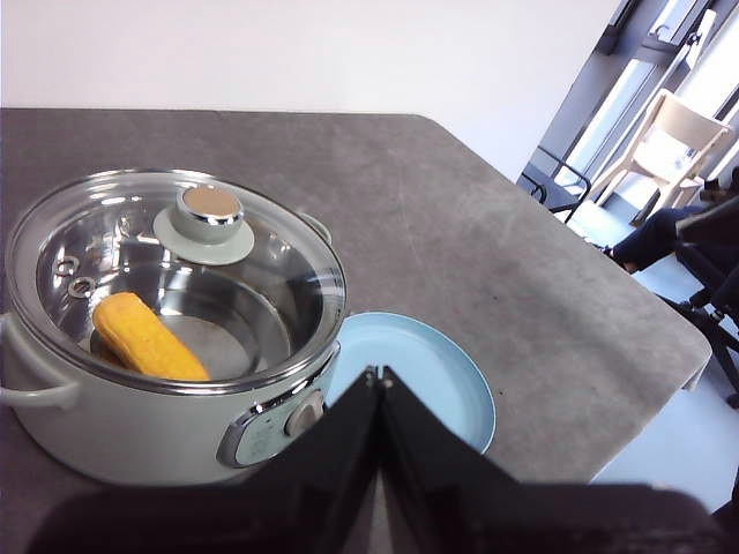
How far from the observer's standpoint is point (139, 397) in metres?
0.314

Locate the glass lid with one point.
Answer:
(174, 271)

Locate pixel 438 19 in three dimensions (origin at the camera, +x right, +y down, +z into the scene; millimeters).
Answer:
(126, -541, 1101)

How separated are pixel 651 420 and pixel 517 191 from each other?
0.575m

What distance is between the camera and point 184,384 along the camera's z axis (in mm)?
321

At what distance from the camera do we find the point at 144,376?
0.316 metres

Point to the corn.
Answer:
(148, 339)

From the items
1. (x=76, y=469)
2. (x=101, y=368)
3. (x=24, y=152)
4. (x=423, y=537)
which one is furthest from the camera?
(x=24, y=152)

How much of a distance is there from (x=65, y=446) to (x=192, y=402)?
10.5 cm

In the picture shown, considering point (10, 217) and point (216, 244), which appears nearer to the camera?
point (216, 244)

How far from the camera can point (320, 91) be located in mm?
1039

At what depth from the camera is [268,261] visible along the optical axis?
0.488 m

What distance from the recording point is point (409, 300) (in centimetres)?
69.1

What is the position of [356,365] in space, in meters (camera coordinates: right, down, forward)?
(-0.023, 0.094, 0.559)

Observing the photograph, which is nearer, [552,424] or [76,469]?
[76,469]

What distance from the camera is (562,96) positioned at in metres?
1.689

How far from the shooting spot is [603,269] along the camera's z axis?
3.177 ft

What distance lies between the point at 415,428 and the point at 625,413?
2.193ft

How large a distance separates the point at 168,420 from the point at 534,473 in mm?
381
